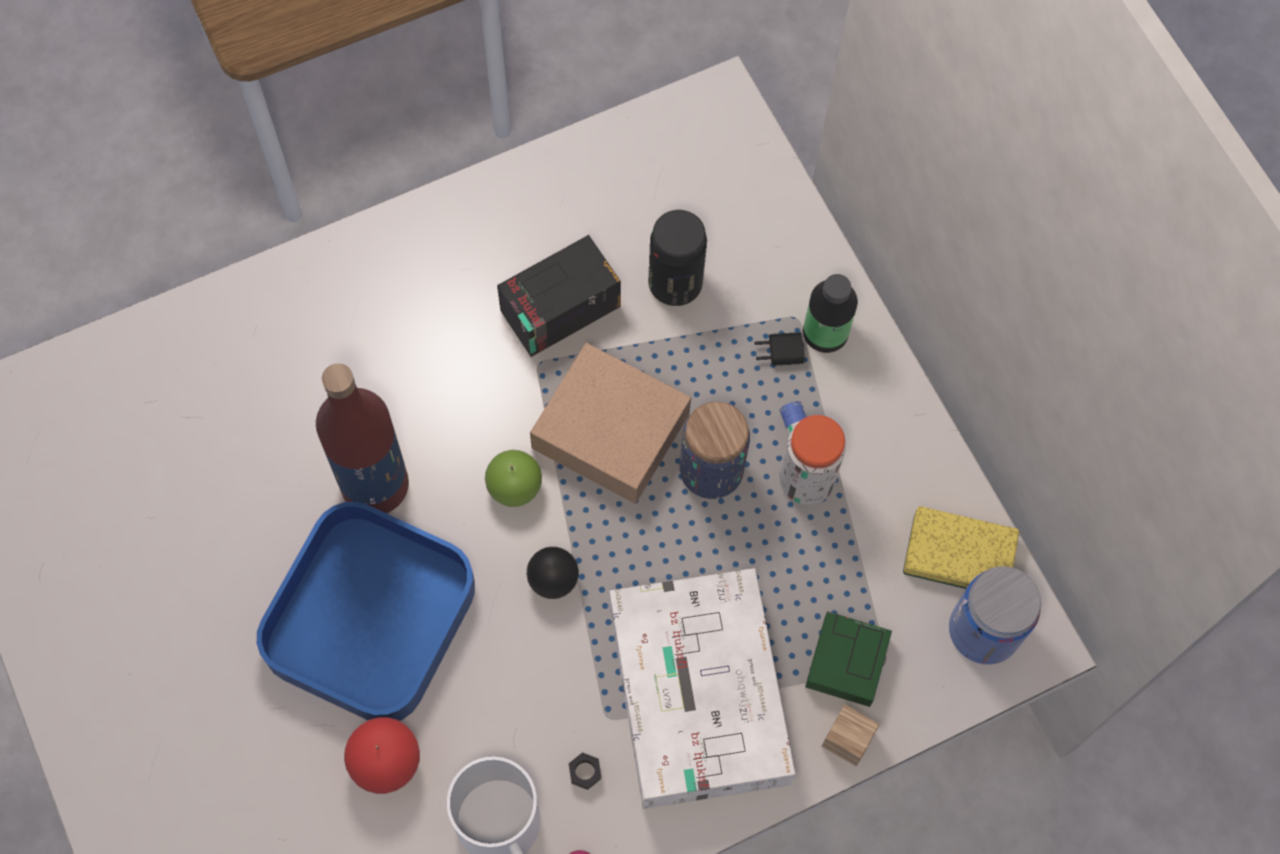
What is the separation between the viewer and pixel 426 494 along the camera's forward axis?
203.5 cm

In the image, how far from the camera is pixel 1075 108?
184.5 cm

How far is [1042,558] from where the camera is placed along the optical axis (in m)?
2.464

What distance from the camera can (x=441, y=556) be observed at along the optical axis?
78.98 inches

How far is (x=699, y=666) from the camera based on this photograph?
1.907m

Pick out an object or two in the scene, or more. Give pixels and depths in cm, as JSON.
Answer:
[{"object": "box", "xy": [700, 688], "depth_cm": 189.9}, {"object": "tray", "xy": [366, 612], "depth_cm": 198.2}]

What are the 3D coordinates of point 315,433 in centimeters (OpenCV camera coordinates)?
(-36.4, 0.7, 206.0)

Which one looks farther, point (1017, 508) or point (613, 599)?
point (1017, 508)

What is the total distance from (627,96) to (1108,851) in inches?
57.57

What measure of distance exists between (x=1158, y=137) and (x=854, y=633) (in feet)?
1.976

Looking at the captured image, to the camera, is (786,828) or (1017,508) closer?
(1017,508)

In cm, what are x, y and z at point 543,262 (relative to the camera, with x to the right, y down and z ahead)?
(-10.9, -18.5, 206.5)

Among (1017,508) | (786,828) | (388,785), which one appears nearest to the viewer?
(388,785)

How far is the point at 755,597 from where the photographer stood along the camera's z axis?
1935mm

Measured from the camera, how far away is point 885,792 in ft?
8.942

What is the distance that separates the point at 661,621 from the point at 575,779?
18.6cm

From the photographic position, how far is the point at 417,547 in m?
2.009

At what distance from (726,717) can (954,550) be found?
320mm
